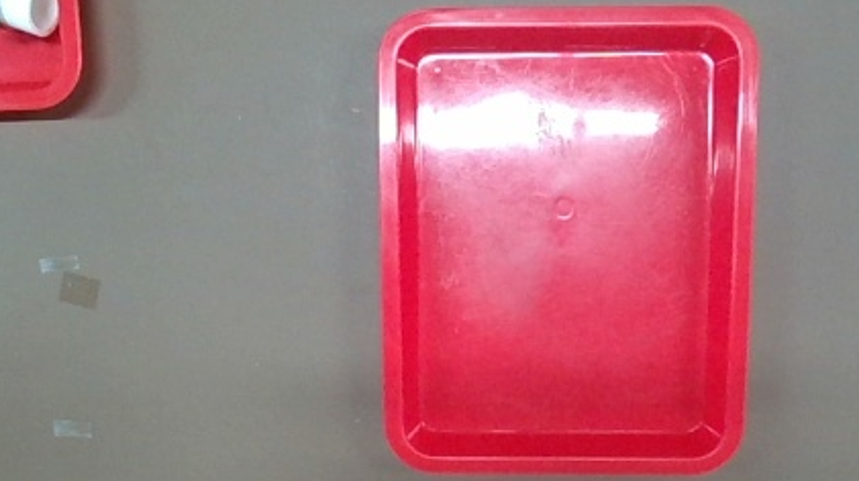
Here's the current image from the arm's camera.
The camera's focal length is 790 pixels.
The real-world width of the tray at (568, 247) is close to 26.4 cm.
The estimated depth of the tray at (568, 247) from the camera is 58.9 cm.
